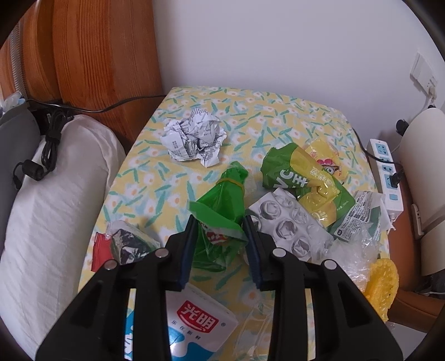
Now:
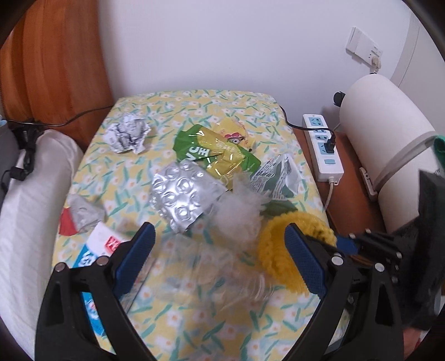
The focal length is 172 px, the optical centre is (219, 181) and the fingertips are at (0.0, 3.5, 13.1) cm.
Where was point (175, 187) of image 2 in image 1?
[276, 230]
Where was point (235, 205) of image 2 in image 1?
[350, 257]
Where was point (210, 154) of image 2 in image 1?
[307, 185]
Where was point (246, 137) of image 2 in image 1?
[340, 167]
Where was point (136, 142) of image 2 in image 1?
[206, 150]
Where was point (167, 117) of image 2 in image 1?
[240, 121]
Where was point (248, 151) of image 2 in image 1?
[341, 185]
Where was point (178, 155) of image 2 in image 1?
[266, 179]
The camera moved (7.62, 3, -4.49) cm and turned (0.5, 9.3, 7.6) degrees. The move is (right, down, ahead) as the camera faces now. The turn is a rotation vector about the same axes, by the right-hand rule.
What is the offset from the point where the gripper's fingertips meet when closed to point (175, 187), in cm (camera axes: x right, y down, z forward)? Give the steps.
In image 1: (276, 230)
Lens distortion: small
Without the rotation = (276, 230) rotated by (-0.5, -9.3, -7.6) degrees = (252, 224)
Parallax in x = 252 − 175 = 77 px
Pixels from centre = 252 − 219 = 33 px
Depth = (focal length × move right − pixels from centre × move ahead) / parallax = (172 × 7.62 − 33 × (-4.49)) / 77 = (1310.64 − (-148.17)) / 77 = 1458.81 / 77 = 18.9 cm
Right of the camera = (x − centre x) × depth / focal length = (175 − 219) × 18.9 / 172 = -4.8 cm
Down from the camera = (y − centre y) × depth / focal length = (187 − 181) × 18.9 / 172 = 0.7 cm
Offset = (right, down, depth) − fingertips = (-4.8, 0.7, 18.9) − (0.0, 3.5, 13.1) = (-4.8, -2.8, 5.8) cm
Would the fingertips close on that exact spot? no
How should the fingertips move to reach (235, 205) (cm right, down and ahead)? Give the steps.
In image 1: (350, 257)
Lens distortion: too large to triangulate
Estimated depth ≈ 14.7 cm
Right of the camera = (x − centre x) × depth / focal length = (235 − 219) × 14.7 / 172 = 1.4 cm
Down from the camera = (y − centre y) × depth / focal length = (205 − 181) × 14.7 / 172 = 2.1 cm
Offset = (right, down, depth) − fingertips = (1.4, 2.1, 14.7) − (0.0, 3.5, 13.1) = (1.4, -1.4, 1.6) cm
Would the fingertips close on that exact spot? no
